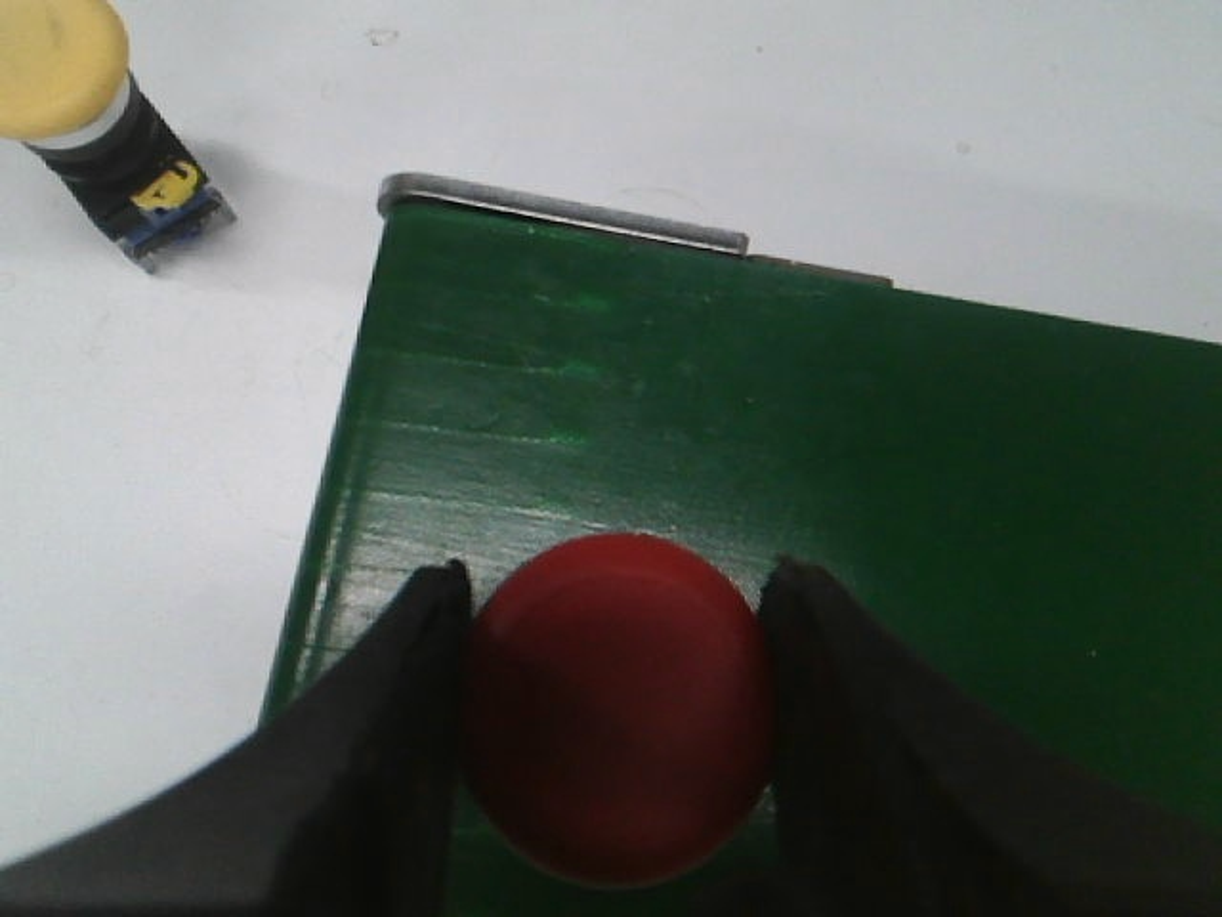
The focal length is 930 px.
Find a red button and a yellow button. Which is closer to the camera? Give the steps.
Red button: pixel (617, 707), depth: about 11.1 cm
Yellow button: pixel (62, 46), depth: about 19.9 cm
Depths: 11.1 < 19.9
Answer: red button
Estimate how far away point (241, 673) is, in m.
0.242
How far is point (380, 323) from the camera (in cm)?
19.6
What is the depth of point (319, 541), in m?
0.186
